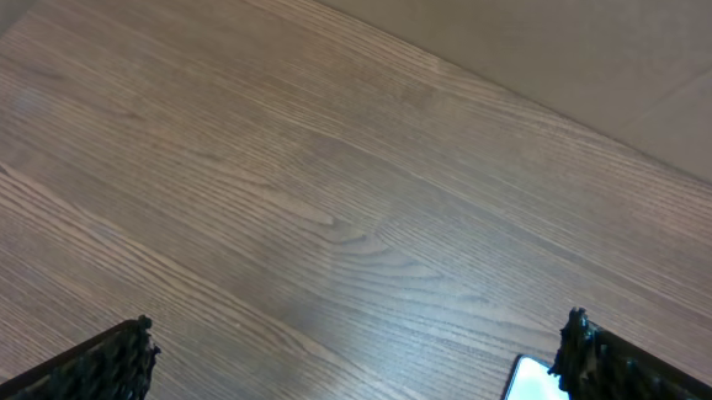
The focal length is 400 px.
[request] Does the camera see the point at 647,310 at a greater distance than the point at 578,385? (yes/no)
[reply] Yes.
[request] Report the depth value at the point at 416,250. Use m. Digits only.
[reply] 0.441
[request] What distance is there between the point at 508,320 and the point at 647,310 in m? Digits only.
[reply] 0.158
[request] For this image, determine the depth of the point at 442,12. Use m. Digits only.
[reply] 0.465
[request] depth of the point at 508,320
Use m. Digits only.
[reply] 0.427
